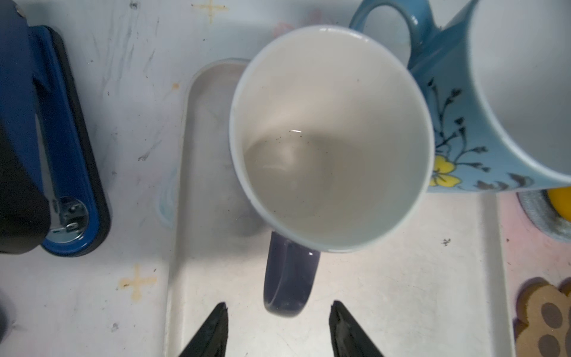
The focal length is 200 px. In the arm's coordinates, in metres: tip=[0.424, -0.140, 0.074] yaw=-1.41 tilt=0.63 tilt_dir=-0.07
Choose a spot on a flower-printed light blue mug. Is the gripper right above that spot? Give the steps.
Flower-printed light blue mug: at (474, 88)
Spot straight below the gripper: (276, 311)
Error right in the image: about 0.063 m
Error up in the image: about 0.081 m
Image right, in the arm's axes = (cos(yaw), sin(yaw)) = (cos(-1.41), sin(-1.41)) = (0.160, -0.987)
Image up, in the arm's axes = (-sin(yaw), cos(yaw)) = (0.987, 0.160)
Move = error right * image right + error up * image up = 0.063 * (0.160, -0.987) + 0.081 * (0.987, 0.160) = (0.090, -0.049) m
New position = tip + move = (0.424, -0.140) + (0.090, -0.049) = (0.514, -0.189) m
Length of the move = sqrt(0.090^2 + (-0.049)^2) = 0.102 m
Lined up (within 0.02 m)? 0.102 >= 0.02, so no
